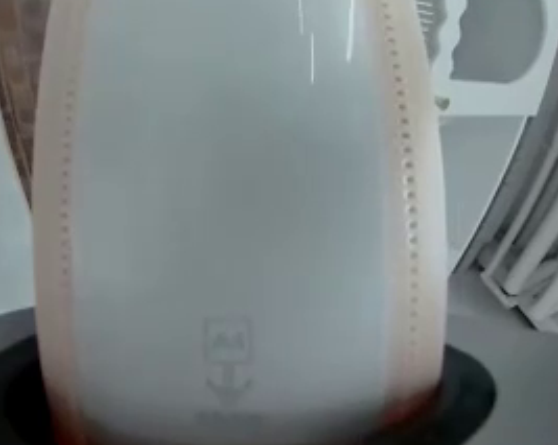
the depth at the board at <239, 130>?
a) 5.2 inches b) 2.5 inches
b
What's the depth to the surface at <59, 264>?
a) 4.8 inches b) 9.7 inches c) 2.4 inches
c
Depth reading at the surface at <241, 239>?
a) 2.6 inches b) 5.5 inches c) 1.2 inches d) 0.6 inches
a
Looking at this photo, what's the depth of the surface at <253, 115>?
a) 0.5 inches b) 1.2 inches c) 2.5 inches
c
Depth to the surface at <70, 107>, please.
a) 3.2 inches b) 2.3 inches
b
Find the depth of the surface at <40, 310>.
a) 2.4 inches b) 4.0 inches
a
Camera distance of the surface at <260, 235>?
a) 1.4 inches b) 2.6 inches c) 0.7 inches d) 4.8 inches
b
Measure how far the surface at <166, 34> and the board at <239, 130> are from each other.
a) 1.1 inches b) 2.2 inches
a
